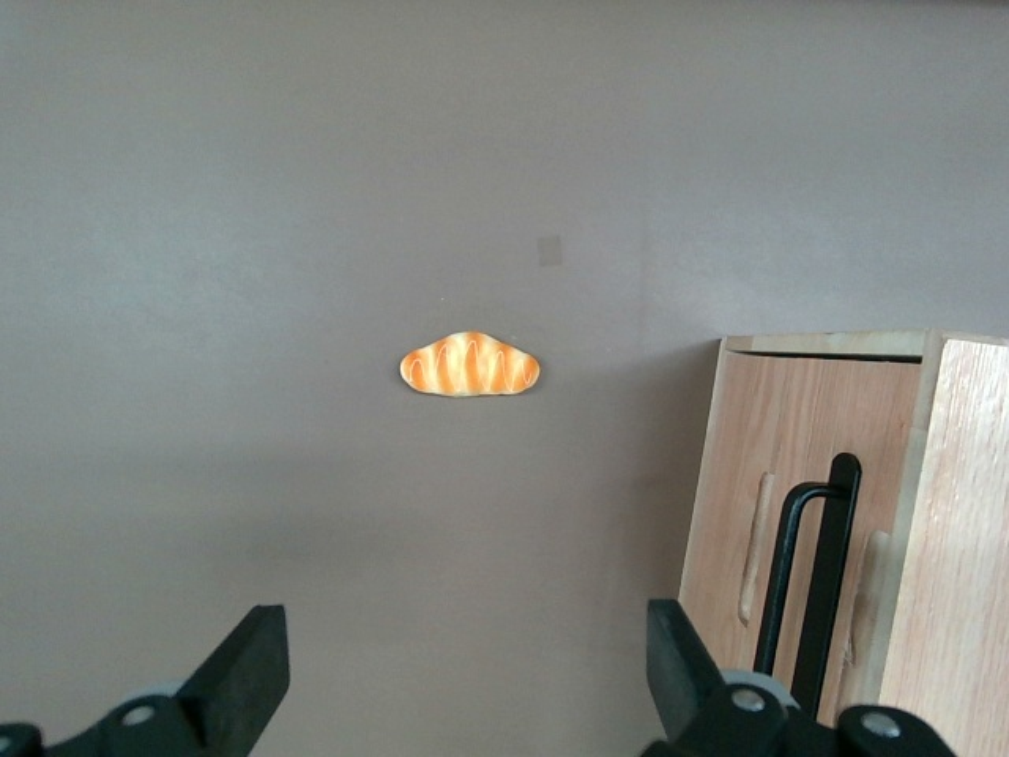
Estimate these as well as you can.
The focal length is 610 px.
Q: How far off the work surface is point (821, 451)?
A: It's 22.4 cm up.
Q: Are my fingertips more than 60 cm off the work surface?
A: no
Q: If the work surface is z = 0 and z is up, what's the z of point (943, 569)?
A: Its height is 32.7 cm.
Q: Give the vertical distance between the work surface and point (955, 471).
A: It's 32.7 cm up.
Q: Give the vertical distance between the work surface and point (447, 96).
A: It's 0.0 cm up.
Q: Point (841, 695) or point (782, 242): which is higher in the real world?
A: Point (841, 695) is higher.
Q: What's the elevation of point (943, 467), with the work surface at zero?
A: It's 32.7 cm up.
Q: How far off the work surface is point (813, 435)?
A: Its height is 21.0 cm.
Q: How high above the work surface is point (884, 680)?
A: Its height is 32.6 cm.
